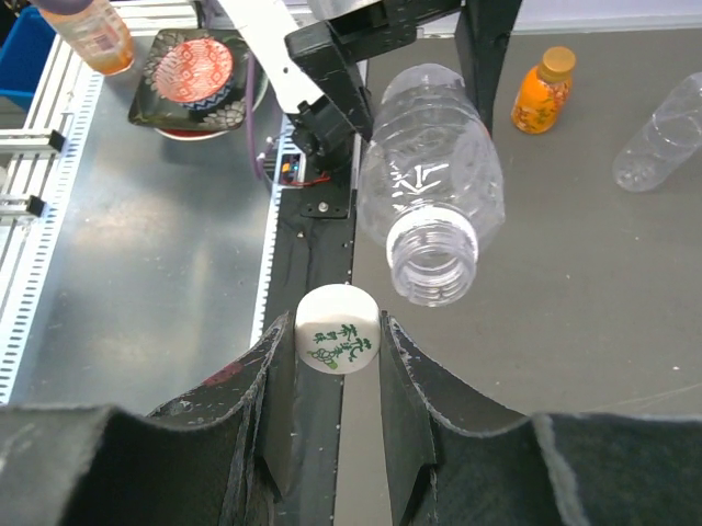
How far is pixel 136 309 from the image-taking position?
2.015ft

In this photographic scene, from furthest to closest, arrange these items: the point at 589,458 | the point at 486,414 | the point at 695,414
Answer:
1. the point at 695,414
2. the point at 486,414
3. the point at 589,458

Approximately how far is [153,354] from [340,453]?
0.950 feet

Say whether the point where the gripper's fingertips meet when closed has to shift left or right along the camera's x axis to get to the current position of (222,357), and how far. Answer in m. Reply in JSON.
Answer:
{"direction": "left", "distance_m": 0.170}

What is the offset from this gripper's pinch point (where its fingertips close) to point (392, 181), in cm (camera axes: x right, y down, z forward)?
(2.0, -5.3, 1.6)

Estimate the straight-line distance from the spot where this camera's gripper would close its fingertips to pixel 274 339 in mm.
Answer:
37

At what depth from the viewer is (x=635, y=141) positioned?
0.531m

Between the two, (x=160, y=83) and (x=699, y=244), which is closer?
(x=699, y=244)

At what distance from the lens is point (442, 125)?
0.175 metres

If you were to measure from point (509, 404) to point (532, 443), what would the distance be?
0.545 metres

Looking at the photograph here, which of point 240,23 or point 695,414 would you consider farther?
point 695,414

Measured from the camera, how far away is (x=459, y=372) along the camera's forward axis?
1.777 feet

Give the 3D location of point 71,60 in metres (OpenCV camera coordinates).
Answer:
(-0.509, -0.376, 0.775)

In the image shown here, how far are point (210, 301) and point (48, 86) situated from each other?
1.747 ft

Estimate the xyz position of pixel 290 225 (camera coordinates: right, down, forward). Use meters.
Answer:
(-0.088, -0.060, 0.626)

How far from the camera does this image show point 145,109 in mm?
657

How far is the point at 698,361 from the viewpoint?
51.3 cm

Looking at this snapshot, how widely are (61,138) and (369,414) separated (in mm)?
671

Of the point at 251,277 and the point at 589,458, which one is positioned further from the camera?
the point at 251,277

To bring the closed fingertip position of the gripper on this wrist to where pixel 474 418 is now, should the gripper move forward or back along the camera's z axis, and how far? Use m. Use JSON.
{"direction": "back", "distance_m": 0.081}

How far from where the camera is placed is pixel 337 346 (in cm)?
13.8

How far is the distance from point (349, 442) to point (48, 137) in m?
0.671

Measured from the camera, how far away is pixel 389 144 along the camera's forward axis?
18.0 centimetres

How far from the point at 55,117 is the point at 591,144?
0.874 metres

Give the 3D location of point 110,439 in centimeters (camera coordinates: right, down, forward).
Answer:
(-1.9, 1.4, 3.3)

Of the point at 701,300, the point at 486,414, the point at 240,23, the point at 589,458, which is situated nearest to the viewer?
the point at 589,458

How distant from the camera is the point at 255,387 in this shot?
0.086m
